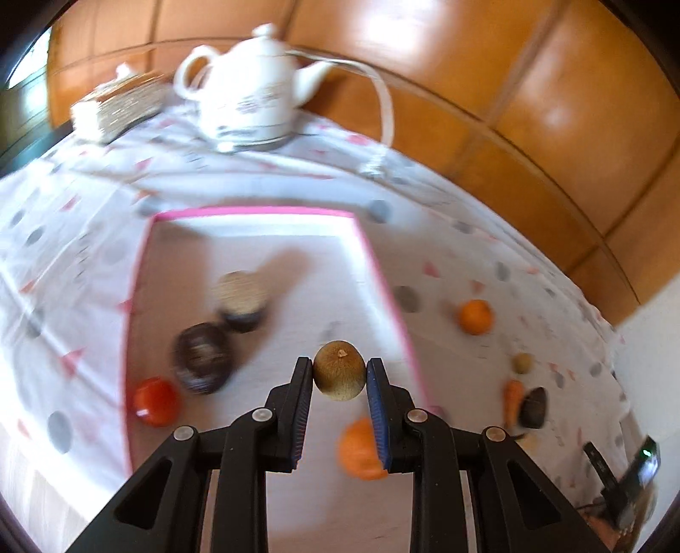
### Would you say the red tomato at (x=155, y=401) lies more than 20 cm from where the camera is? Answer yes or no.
No

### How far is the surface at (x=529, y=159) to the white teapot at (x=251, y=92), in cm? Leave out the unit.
46.0

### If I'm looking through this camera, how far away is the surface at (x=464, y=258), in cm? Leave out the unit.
33.1

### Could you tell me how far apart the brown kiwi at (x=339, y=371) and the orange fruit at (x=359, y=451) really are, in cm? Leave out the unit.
5.8

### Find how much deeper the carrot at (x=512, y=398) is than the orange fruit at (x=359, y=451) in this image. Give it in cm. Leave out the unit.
8.8

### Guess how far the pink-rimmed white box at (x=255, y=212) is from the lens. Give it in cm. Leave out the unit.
21.6

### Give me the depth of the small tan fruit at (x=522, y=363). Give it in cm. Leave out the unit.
25.0

